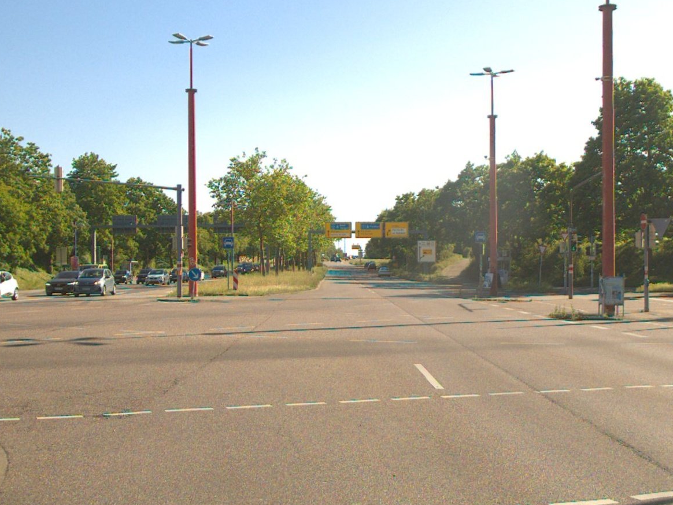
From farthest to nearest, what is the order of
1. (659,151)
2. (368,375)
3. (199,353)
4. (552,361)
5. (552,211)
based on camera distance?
(552,211) → (659,151) → (199,353) → (552,361) → (368,375)

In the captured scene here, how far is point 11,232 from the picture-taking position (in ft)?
249

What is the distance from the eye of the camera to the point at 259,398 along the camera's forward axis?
11362 millimetres

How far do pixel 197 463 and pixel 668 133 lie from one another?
61.1 meters

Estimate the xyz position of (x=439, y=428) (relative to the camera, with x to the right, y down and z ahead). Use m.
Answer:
(1.02, 1.66, 9.21)

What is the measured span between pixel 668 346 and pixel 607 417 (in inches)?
382

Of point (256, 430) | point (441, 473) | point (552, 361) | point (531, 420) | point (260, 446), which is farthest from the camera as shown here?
point (552, 361)

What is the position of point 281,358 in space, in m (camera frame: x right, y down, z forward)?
(-0.94, 1.74, 16.05)

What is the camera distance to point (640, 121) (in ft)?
214

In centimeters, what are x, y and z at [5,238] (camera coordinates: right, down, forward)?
(-2692, -106, 7583)

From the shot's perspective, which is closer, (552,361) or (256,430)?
(256,430)

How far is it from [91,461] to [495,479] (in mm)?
3268

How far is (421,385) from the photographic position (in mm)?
12640

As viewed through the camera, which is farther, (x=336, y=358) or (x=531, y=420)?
(x=336, y=358)

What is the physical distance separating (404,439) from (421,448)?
0.51 m

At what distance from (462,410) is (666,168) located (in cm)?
6149

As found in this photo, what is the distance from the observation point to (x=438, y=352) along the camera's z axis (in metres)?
17.4

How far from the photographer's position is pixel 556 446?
8391mm

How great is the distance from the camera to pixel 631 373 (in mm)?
14245

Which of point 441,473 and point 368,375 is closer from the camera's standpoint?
point 441,473

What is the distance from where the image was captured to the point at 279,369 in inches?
561

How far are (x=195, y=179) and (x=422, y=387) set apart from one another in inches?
1456

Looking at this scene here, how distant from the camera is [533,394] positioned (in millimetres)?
11738
